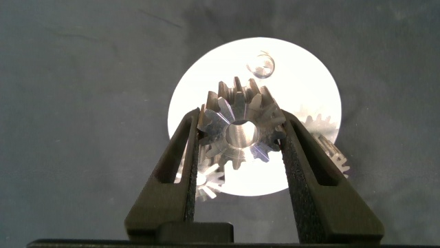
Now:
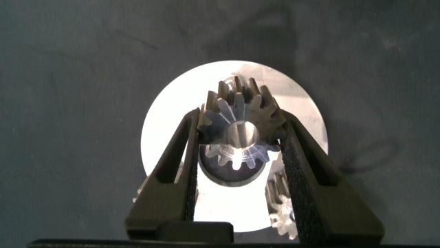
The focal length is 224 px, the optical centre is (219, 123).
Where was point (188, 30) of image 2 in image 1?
[212, 8]
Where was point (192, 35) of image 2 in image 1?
[216, 13]
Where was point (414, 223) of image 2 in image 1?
[407, 175]
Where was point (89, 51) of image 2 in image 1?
[111, 32]
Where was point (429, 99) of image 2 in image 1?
[430, 66]
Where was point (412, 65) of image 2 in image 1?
[418, 35]
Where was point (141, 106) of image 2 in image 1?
[167, 85]
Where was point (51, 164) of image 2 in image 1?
[77, 147]
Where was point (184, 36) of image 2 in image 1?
[208, 14]
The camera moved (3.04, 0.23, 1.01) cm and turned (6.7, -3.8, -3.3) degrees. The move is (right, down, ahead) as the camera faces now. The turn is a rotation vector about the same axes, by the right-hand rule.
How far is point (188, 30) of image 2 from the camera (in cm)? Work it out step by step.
In image 1: (212, 8)
Lens distortion: small
Without the rotation = (212, 8) rotated by (-6.7, 3.8, 3.3) degrees = (232, 39)
Disparity in x = 232 - 188 = 44 px
Pixels from centre = 232 - 219 = 13 px
Depth = (focal length * move right - pixels from centre * move ahead) / disparity = (224 * 3.04 - 13 * 1.01) / 44 = (680.96 - 13.13) / 44 = 667.83 / 44 = 15.2 cm
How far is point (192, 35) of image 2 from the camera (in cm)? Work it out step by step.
In image 1: (216, 13)
Lens distortion: small
Without the rotation = (216, 13) rotated by (-6.7, 3.8, 3.3) degrees = (236, 44)
Disparity in x = 236 - 192 = 44 px
Pixels from centre = 236 - 219 = 17 px
Depth = (focal length * move right - pixels from centre * move ahead) / disparity = (224 * 3.04 - 17 * 1.01) / 44 = (680.96 - 17.17) / 44 = 663.79 / 44 = 15.1 cm
